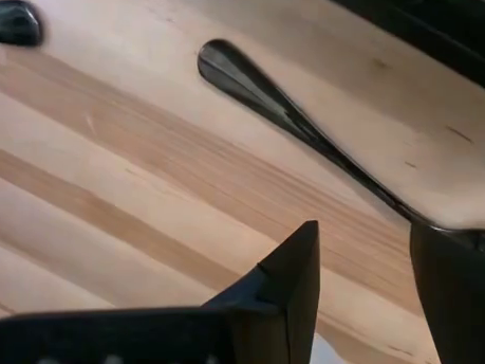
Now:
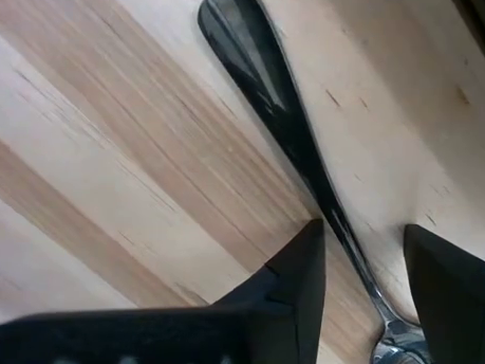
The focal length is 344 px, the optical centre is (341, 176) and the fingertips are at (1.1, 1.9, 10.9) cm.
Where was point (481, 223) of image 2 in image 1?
[453, 152]
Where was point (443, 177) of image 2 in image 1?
[406, 129]
